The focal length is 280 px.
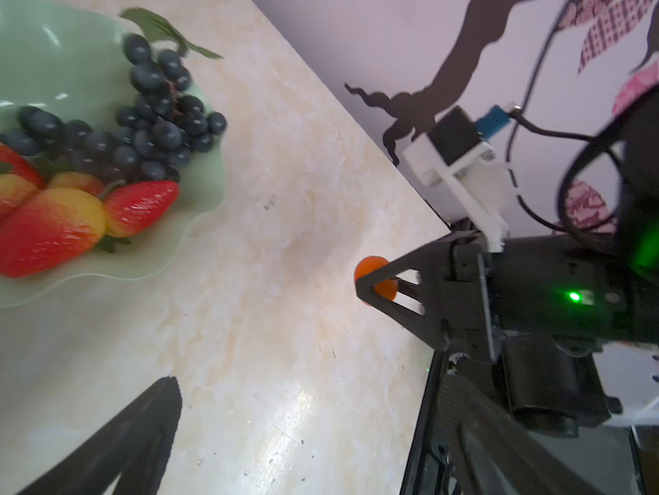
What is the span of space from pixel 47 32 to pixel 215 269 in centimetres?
22.4

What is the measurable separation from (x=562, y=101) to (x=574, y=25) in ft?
0.289

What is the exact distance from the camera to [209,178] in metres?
0.232

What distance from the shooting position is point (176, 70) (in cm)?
19.7

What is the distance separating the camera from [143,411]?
76 mm

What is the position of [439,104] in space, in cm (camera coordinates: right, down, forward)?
(18.9, -23.3, 48.8)

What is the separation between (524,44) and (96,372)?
0.597m

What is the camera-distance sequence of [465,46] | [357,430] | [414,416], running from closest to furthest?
[357,430]
[414,416]
[465,46]

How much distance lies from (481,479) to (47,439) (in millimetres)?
244

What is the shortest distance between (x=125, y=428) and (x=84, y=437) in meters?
0.173

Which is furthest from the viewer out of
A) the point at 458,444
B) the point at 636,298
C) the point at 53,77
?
the point at 53,77

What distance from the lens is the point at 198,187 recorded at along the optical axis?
0.231m

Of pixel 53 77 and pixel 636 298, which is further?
pixel 53 77

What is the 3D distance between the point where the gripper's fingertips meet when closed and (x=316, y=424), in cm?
21.1

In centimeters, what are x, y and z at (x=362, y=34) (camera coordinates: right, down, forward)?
(5.5, -34.7, 47.2)

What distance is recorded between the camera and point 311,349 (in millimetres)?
297

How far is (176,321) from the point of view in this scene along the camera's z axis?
0.758ft

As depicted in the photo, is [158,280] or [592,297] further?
[158,280]

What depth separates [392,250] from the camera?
16.86 inches

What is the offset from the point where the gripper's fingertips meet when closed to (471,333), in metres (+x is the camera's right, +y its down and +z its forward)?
(0.090, -0.001, 0.075)

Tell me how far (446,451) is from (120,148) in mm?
435

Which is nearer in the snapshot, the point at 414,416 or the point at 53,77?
the point at 53,77

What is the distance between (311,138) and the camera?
0.410 meters

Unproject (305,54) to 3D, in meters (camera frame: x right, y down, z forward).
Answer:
(-0.049, -0.358, 0.531)

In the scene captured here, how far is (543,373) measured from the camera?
297 millimetres

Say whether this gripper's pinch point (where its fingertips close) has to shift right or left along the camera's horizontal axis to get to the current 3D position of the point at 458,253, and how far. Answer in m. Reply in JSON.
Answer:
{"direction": "right", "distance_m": 0.083}

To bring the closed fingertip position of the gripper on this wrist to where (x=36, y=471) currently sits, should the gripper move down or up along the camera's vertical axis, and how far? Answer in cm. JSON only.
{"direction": "down", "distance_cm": 8.2}
